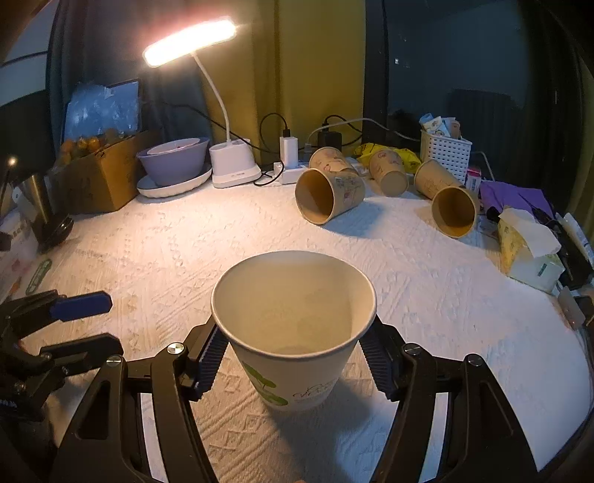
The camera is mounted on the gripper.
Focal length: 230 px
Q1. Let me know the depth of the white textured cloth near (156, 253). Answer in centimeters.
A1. about 25.3 cm

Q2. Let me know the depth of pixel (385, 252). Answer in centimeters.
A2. about 24.5 cm

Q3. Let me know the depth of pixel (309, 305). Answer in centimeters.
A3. about 12.7 cm

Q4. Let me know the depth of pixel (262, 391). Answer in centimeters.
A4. about 10.0 cm

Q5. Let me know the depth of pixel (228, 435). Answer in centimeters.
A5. about 10.0 cm

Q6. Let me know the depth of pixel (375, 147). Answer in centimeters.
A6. about 41.3 cm

